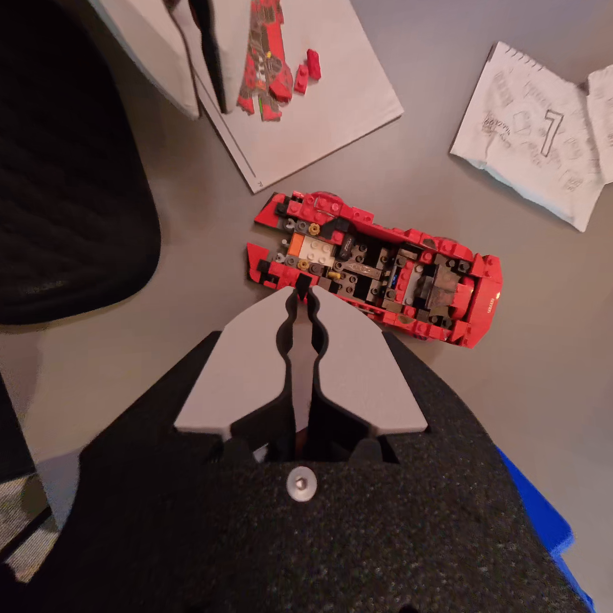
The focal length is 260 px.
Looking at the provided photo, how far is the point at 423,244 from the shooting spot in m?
0.17

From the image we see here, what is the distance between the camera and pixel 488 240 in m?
0.20

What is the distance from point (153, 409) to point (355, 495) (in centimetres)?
5.4

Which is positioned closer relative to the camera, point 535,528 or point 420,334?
point 535,528

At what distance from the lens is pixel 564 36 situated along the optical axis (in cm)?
20.5

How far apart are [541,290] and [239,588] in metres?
0.28

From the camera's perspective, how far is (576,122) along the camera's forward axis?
205 mm

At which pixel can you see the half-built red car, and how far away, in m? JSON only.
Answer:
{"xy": [374, 268], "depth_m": 0.185}

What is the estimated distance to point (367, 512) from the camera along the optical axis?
0.151 ft

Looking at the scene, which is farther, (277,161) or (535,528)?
(277,161)

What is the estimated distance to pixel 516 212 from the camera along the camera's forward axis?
20.7cm

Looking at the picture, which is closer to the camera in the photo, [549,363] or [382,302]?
[382,302]

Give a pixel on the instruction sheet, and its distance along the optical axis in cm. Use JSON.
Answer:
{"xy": [318, 132], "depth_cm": 18.2}

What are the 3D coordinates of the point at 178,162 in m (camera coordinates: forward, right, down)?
(0.171, -0.085, -0.096)

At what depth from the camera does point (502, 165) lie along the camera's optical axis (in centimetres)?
19.4

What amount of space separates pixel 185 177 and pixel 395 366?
17.7 centimetres

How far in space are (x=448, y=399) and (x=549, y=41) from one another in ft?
1.02

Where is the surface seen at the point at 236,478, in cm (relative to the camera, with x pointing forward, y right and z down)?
(5.1, -1.4, 3.4)

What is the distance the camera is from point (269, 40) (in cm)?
17.4
